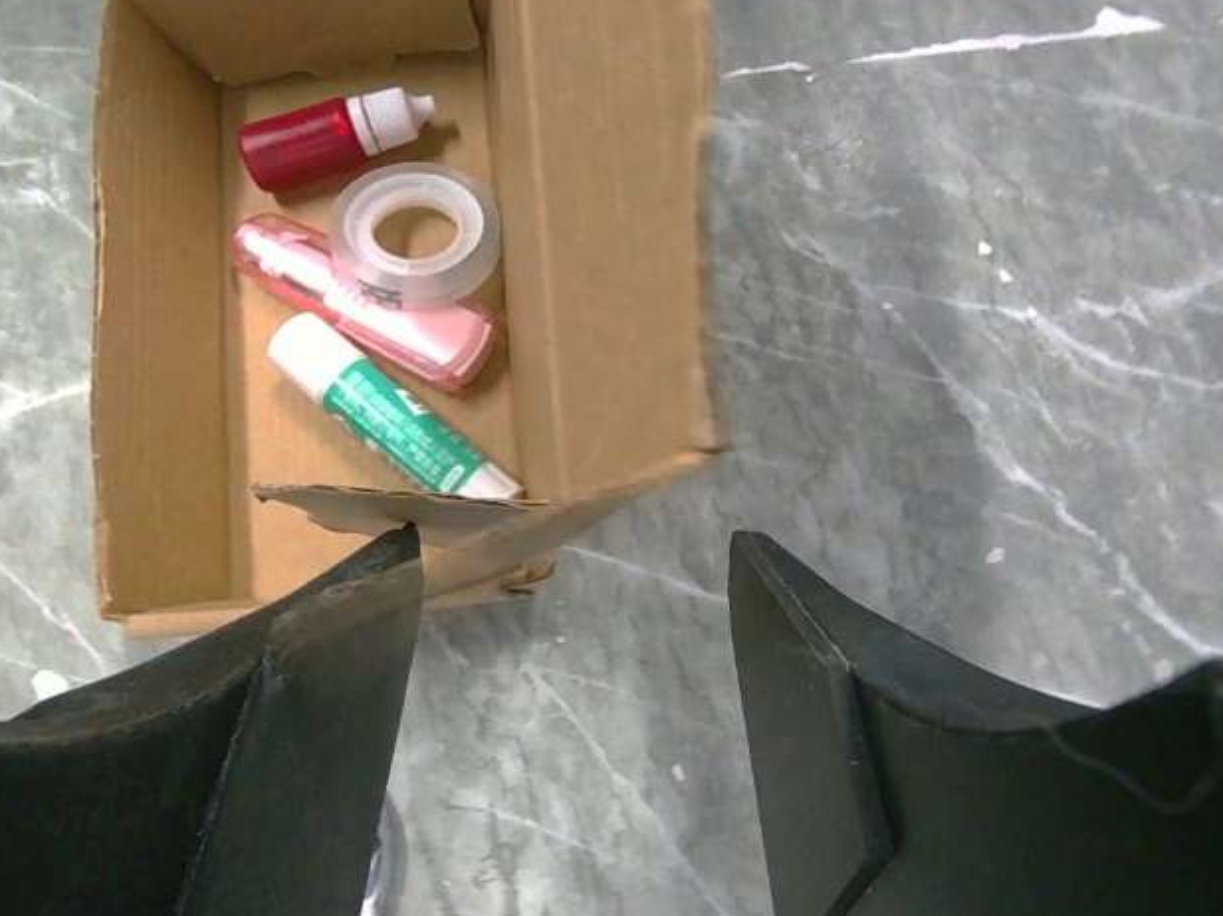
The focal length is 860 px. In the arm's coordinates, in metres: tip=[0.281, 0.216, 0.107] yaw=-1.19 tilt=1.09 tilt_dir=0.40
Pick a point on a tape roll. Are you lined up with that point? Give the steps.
Tape roll: pixel (433, 282)
Spot straight below the gripper: (601, 590)
Offset right in the image ≈ -0.048 m
Offset up in the image ≈ 0.085 m
Image right, in the arm's axes = (cos(yaw), sin(yaw)) = (cos(-1.19), sin(-1.19)) = (0.372, -0.928)
Image up, in the arm's axes = (-sin(yaw), cos(yaw)) = (0.928, 0.372)
Move = offset right × image right + offset up × image up = -0.048 × (0.372, -0.928) + 0.085 × (0.928, 0.372) = (0.061, 0.076) m
Target = tip + move = (0.281, 0.216) + (0.061, 0.076) = (0.342, 0.292) m
Distance to move = √(0.061² + 0.076²) = 0.097 m
Lined up (within 0.02 m)? 0.097 ≥ 0.02, so no
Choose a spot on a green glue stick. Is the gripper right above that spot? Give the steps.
Green glue stick: pixel (322, 361)
Spot straight below the gripper: (601, 590)
Offset right in the image ≈ -0.078 m
Offset up in the image ≈ 0.061 m
Image right, in the arm's axes = (cos(yaw), sin(yaw)) = (cos(-1.19), sin(-1.19)) = (0.372, -0.928)
Image up, in the arm's axes = (-sin(yaw), cos(yaw)) = (0.928, 0.372)
Move = offset right × image right + offset up × image up = -0.078 × (0.372, -0.928) + 0.061 × (0.928, 0.372) = (0.028, 0.095) m
Target = tip + move = (0.281, 0.216) + (0.028, 0.095) = (0.309, 0.311) m
Distance to move = √(0.028² + 0.095²) = 0.099 m
Lined up (within 0.02 m)? 0.099 ≥ 0.02, so no
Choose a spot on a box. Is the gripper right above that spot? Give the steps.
Box: pixel (332, 44)
Spot straight below the gripper: (601, 590)
Offset right in the image ≈ -0.084 m
Offset up in the image ≈ 0.166 m
Image right, in the arm's axes = (cos(yaw), sin(yaw)) = (cos(-1.19), sin(-1.19)) = (0.372, -0.928)
Image up, in the arm's axes = (-sin(yaw), cos(yaw)) = (0.928, 0.372)
Move = offset right × image right + offset up × image up = -0.084 × (0.372, -0.928) + 0.166 × (0.928, 0.372) = (0.123, 0.140) m
Target = tip + move = (0.281, 0.216) + (0.123, 0.140) = (0.404, 0.356) m
Distance to move = √(0.123² + 0.140²) = 0.186 m
Lined up (within 0.02 m)? 0.186 ≥ 0.02, so no
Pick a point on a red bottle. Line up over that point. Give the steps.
Red bottle: pixel (310, 143)
Spot straight below the gripper: (601, 590)
Offset right in the image ≈ -0.087 m
Offset up in the image ≈ 0.130 m
Image right, in the arm's axes = (cos(yaw), sin(yaw)) = (cos(-1.19), sin(-1.19)) = (0.372, -0.928)
Image up, in the arm's axes = (-sin(yaw), cos(yaw)) = (0.928, 0.372)
Move = offset right × image right + offset up × image up = -0.087 × (0.372, -0.928) + 0.130 × (0.928, 0.372) = (0.088, 0.129) m
Target = tip + move = (0.281, 0.216) + (0.088, 0.129) = (0.369, 0.345) m
Distance to move = √(0.088² + 0.129²) = 0.156 m
Lined up to begin with (within 0.02 m)? 0.156 ≥ 0.02, so no
